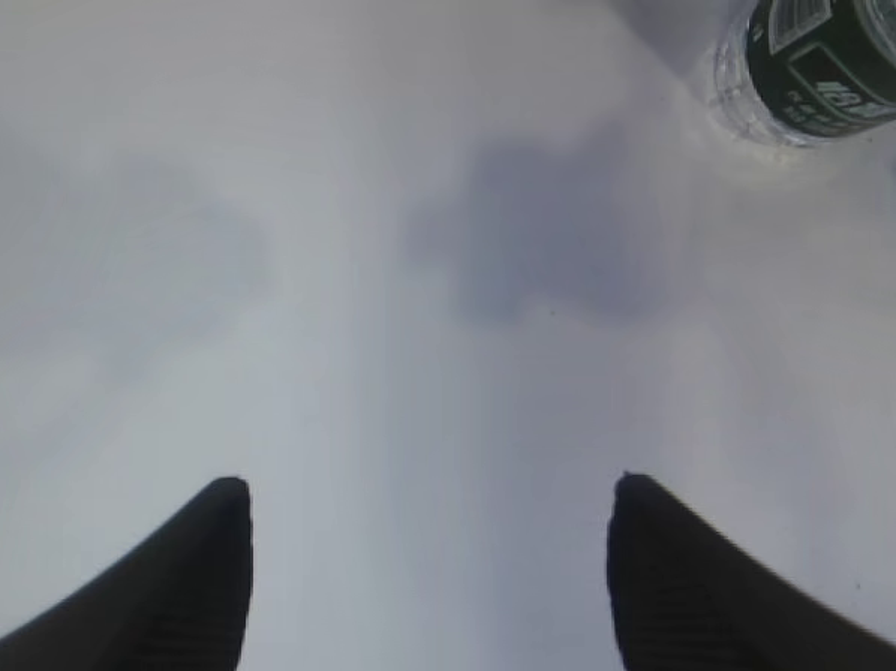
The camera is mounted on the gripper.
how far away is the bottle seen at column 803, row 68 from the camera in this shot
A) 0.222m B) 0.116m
A
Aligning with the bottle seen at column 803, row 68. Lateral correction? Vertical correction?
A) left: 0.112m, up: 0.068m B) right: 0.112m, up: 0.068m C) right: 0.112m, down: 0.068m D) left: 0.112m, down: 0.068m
B
